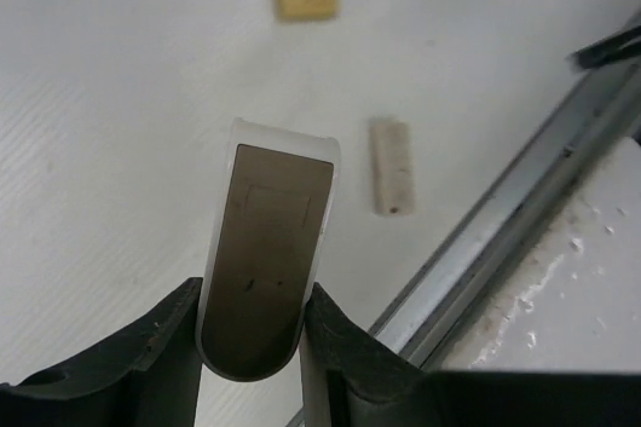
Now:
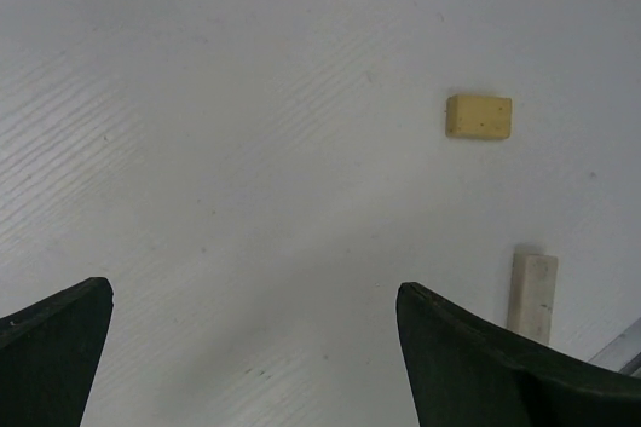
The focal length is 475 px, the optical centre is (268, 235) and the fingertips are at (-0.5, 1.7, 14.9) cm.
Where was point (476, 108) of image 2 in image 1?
out of view
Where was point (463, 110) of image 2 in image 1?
out of view
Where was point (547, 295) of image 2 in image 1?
[402, 160]
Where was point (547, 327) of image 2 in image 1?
[409, 189]
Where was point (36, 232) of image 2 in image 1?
out of view
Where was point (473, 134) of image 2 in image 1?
[301, 14]
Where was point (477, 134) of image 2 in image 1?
[305, 14]
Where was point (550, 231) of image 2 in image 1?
[395, 101]
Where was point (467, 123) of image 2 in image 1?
[292, 2]
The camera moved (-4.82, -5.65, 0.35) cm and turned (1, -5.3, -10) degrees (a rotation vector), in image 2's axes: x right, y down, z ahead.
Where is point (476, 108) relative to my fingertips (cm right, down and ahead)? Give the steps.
In image 1: out of view, so can't triangulate
Depth by eye ~ 25.3 cm
Right of the camera ~ 11.2 cm
Down from the camera ~ -6.9 cm
Offset = (right, down, depth) - fingertips = (11.2, -6.9, 25.3) - (-0.5, 1.7, 14.9) = (11.7, -8.6, 10.4) cm
Between the fingers? no
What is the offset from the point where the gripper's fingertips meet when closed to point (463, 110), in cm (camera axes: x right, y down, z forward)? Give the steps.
In image 1: out of view, so can't triangulate
Depth by eye ~ 25.2 cm
Right of the camera ~ 10.5 cm
Down from the camera ~ -6.7 cm
Offset = (right, down, depth) - fingertips = (10.5, -6.7, 25.2) - (-0.5, 1.7, 14.9) = (11.0, -8.4, 10.3) cm
Between the fingers? no
